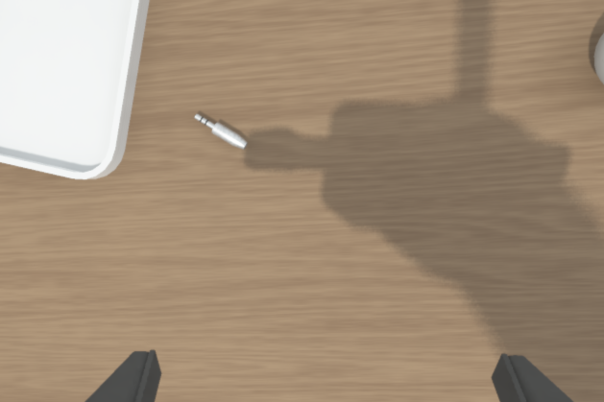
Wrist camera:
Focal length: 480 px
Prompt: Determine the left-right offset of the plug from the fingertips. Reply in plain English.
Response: Estimate: 5.0 cm left.

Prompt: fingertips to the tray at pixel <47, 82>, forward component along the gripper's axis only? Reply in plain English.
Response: The tray is 20.1 cm ahead.

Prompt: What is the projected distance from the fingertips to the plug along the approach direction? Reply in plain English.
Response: The plug is 17.1 cm ahead.

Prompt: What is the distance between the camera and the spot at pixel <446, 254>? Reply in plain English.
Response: Around 28.4 cm.

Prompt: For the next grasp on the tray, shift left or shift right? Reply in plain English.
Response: Left, I think.

